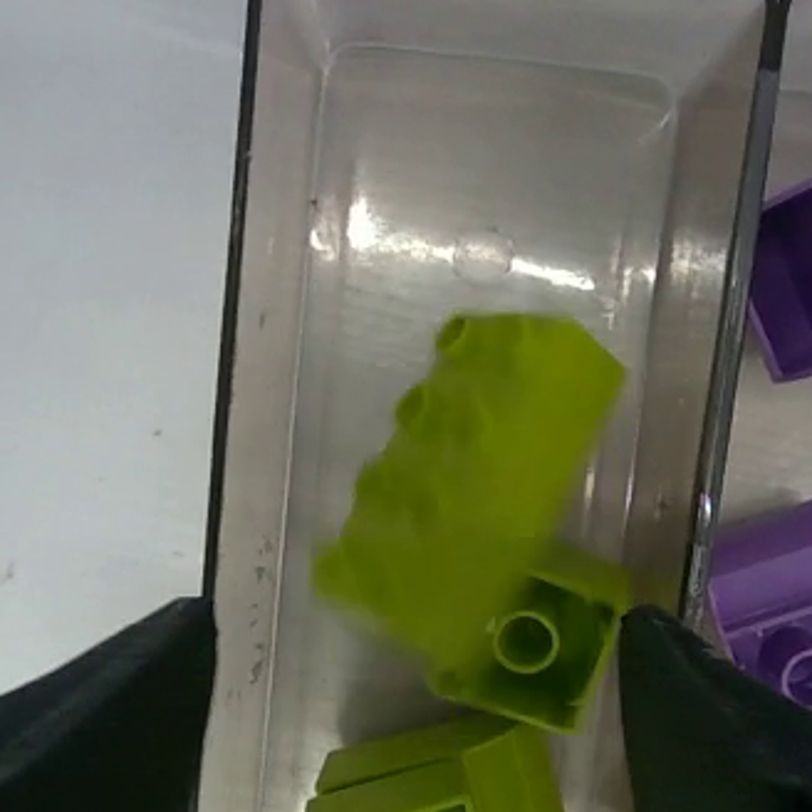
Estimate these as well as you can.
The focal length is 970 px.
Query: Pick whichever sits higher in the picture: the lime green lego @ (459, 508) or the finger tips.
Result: The lime green lego @ (459, 508).
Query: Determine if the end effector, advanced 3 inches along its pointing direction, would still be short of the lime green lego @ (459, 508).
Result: No.
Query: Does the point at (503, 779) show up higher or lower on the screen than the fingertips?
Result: Lower.
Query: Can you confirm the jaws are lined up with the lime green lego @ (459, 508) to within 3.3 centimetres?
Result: Yes.
